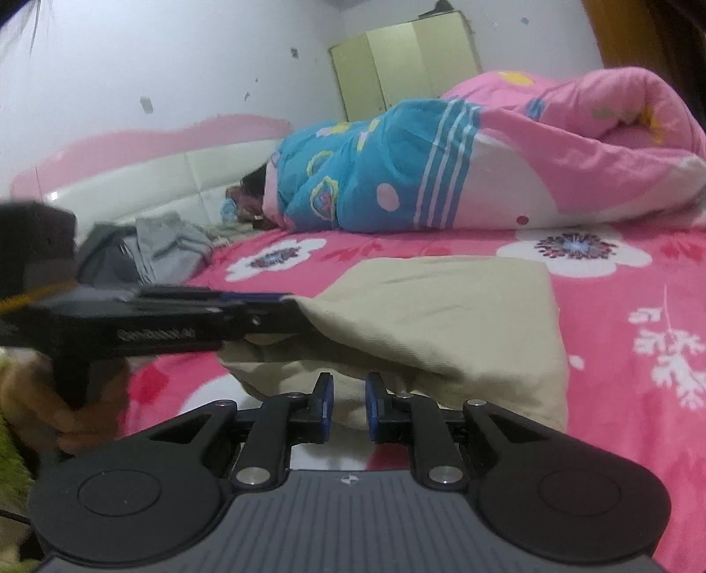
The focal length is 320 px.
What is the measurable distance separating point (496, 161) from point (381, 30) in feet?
7.320

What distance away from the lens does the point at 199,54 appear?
1.208 meters

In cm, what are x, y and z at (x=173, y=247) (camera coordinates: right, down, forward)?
(-46.0, -14.0, 76.2)

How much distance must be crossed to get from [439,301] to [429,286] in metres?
0.034

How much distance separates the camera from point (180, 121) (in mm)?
1187

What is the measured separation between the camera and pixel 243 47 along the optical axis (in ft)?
4.721

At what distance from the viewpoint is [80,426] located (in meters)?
0.132

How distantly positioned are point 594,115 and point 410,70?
1954 mm

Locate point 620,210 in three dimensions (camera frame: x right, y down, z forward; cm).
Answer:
(44.2, -14.9, 38.6)

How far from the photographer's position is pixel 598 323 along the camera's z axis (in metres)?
0.225

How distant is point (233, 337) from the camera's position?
0.489 ft

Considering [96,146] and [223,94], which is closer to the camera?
[96,146]

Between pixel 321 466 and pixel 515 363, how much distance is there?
0.128m

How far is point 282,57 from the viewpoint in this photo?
67.44 inches

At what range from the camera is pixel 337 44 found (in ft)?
7.160

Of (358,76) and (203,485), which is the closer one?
(203,485)

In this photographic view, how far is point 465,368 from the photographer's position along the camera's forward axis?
15.3 centimetres

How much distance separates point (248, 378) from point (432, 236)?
0.504 meters

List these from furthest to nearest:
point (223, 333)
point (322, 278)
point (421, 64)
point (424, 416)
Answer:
point (421, 64)
point (322, 278)
point (223, 333)
point (424, 416)

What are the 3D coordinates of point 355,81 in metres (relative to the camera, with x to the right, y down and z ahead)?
(0.047, -1.708, 2.141)

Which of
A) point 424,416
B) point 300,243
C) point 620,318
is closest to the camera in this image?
point 424,416

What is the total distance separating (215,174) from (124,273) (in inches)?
31.77

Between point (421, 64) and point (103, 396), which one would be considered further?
point (421, 64)
